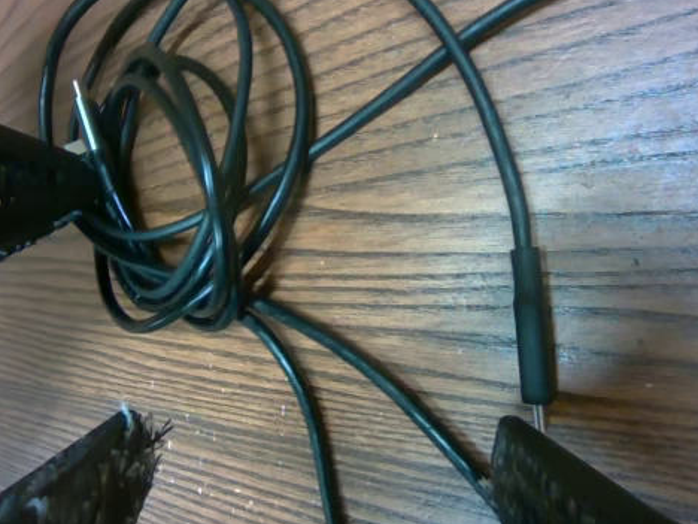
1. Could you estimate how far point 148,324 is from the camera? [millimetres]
163 millimetres.
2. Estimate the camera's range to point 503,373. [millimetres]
About 120 millimetres from the camera.
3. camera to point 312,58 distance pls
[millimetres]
Looks like 148 millimetres.
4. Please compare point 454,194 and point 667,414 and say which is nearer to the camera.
Point 667,414 is the nearer one.
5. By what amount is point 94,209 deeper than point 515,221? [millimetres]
It's 58 millimetres farther away.
